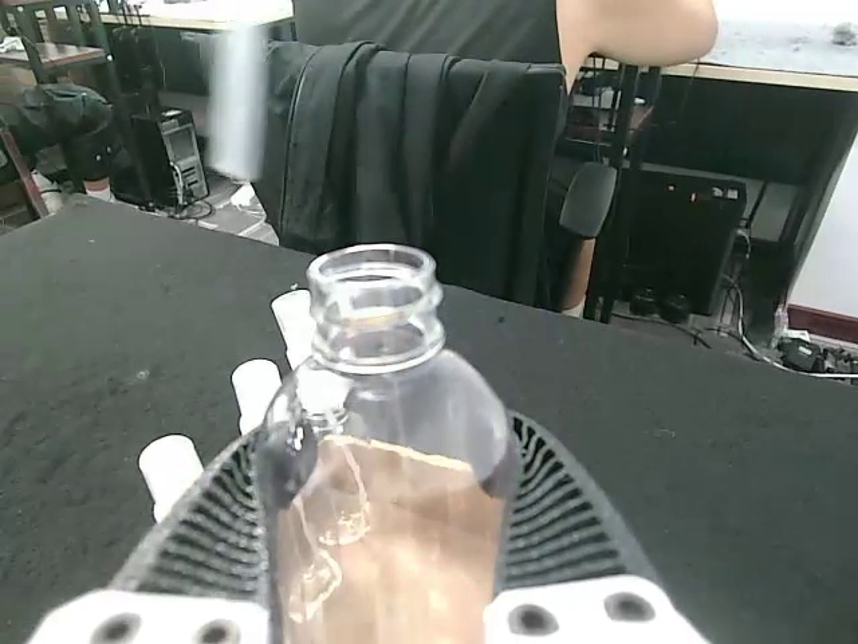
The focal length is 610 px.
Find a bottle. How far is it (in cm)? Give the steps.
Location: (389, 462)
Endpoints: (264, 444), (515, 444)
Apparent span = 515 - 264 = 251 px
Actual span ≈ 4.5 cm
Distance = focal length * actual span / apparent span = 610 * 4.5 / 251 = 10.9 cm
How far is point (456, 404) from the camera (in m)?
0.106
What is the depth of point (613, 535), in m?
0.089
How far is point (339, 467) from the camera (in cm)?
10.3
